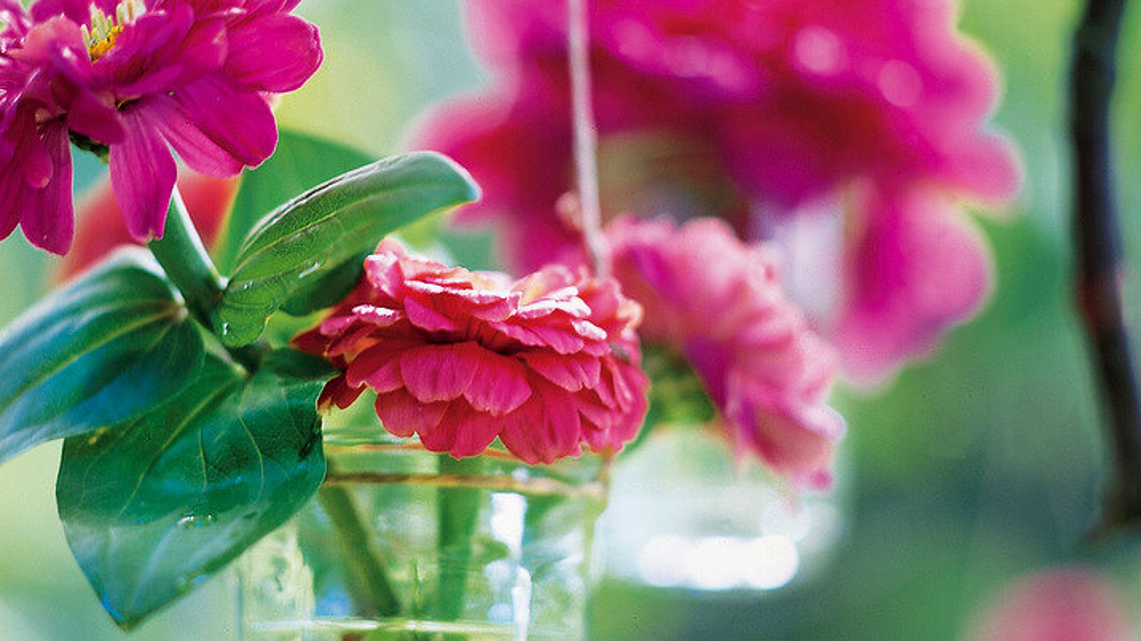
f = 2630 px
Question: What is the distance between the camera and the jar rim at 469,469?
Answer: 22.5 inches

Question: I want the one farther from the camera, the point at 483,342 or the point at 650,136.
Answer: the point at 650,136

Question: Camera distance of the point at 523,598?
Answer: 23.3 inches

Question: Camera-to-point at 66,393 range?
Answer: 21.3 inches

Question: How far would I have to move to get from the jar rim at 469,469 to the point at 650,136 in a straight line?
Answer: 9.2 inches

